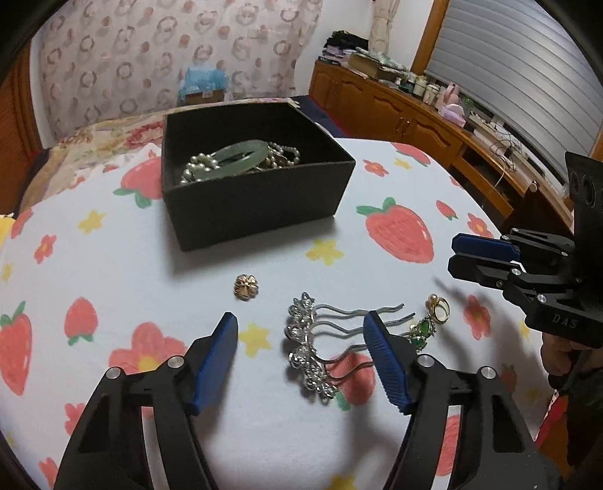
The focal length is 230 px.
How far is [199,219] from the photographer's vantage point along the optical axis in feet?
0.42

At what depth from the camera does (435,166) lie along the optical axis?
1.087 ft

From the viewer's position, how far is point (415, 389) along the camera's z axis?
0.06m

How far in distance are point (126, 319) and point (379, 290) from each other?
0.572ft

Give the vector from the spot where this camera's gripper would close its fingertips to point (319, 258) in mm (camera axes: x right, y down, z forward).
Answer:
(13, -33, 37)

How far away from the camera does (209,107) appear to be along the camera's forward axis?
0.571 ft

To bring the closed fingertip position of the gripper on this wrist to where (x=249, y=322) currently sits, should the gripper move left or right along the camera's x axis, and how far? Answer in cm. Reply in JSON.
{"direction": "left", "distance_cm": 3.0}

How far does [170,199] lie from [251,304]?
78 millimetres

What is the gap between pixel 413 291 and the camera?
167 mm

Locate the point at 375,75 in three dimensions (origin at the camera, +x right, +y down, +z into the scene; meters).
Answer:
(0.504, -1.233, 1.159)

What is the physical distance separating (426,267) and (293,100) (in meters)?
1.37

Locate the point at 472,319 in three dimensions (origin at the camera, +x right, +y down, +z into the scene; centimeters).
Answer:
(15.4, 5.6, 16.2)

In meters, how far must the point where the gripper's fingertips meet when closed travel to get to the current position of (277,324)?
0.01

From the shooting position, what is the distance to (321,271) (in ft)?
0.53

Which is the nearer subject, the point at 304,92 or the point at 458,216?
the point at 458,216

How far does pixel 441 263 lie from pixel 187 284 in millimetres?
215

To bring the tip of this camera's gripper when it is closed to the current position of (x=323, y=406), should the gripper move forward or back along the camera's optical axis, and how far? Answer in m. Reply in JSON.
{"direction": "back", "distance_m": 0.021}

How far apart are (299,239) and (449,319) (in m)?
0.14

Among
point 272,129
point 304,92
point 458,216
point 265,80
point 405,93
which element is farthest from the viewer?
point 304,92

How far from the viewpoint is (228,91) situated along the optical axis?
4.919 ft

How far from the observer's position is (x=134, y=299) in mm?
120

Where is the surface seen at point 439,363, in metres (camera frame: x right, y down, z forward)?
(0.051, 0.039, 0.068)

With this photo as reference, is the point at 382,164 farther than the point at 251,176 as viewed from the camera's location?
Yes

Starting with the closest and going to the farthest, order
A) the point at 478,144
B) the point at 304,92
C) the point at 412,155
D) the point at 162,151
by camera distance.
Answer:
the point at 162,151
the point at 412,155
the point at 478,144
the point at 304,92

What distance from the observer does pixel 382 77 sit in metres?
1.17

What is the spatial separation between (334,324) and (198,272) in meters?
0.09

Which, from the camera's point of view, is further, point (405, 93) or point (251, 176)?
point (405, 93)
